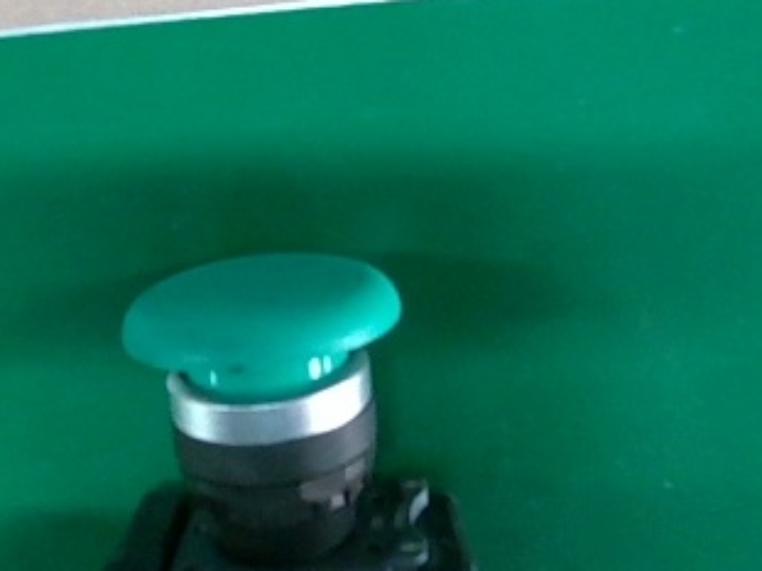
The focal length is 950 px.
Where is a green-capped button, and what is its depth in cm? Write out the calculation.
Location: (253, 327)
Edge pixels: (123, 328), (390, 328)
Apparent span = 390 - 123 = 267 px
Real span ≈ 3.8 cm
Depth = focal length * real span / apparent span = 950 * 3.8 / 267 = 13.5 cm
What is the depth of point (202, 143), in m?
0.144
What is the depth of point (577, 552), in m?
0.153
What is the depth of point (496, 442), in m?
0.150
